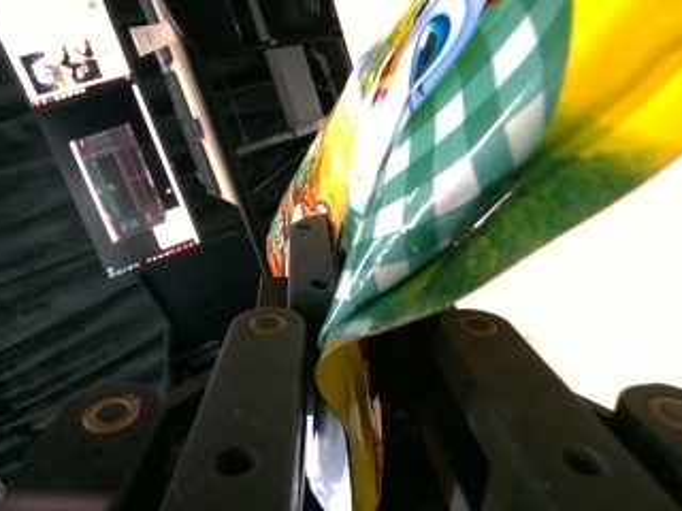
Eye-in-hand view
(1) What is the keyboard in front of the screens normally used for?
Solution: Typing on a computer
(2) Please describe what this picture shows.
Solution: A black gripper is holding a colourful, shiny plastic package with a green and white checked pattern, with lit computer screens and a keyboard in the background.
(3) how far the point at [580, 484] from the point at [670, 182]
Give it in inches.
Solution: 11.5
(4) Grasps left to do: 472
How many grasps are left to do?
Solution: There are 472 grasps left to do.
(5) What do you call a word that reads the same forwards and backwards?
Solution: A palindrome
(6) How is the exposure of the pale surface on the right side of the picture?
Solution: Overexposed, almost pure white
